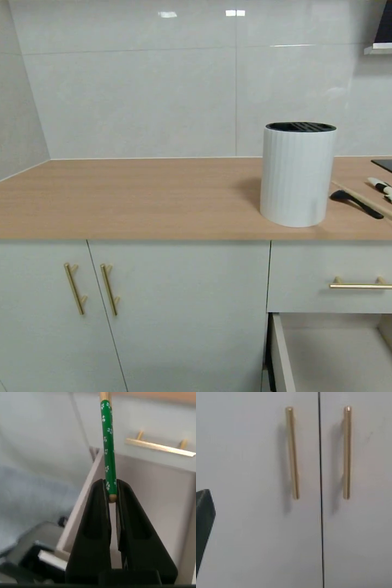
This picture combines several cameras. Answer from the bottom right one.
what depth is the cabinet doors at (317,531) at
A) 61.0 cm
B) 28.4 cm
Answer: A
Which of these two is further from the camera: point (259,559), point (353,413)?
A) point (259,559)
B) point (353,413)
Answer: A
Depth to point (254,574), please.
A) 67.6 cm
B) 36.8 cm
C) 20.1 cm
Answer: A
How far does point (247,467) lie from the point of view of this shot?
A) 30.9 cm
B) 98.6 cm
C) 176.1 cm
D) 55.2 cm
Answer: D
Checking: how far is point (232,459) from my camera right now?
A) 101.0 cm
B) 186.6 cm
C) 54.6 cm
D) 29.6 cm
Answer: C
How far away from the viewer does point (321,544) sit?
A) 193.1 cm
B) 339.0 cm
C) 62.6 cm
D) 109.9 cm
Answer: C
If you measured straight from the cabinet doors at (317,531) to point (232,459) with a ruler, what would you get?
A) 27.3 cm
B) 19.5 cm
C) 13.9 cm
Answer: B
